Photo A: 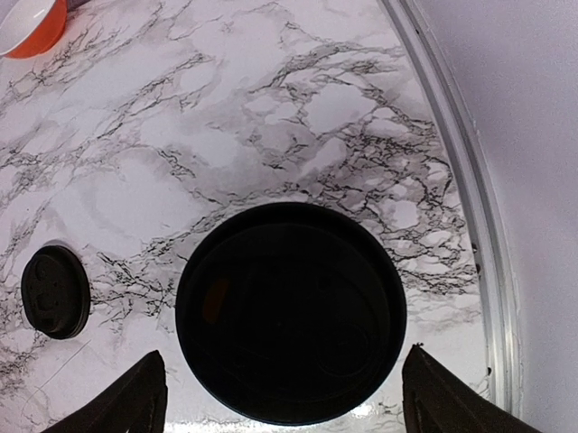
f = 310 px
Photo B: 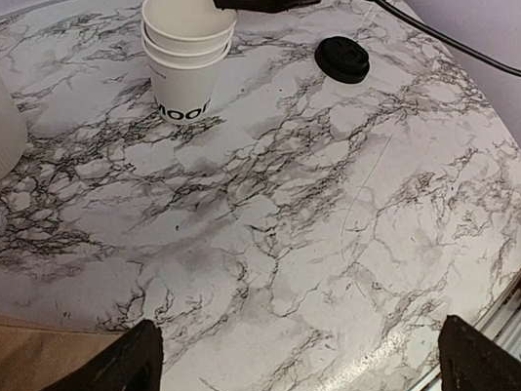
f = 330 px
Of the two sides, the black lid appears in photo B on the right.
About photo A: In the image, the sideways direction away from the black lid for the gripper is right.
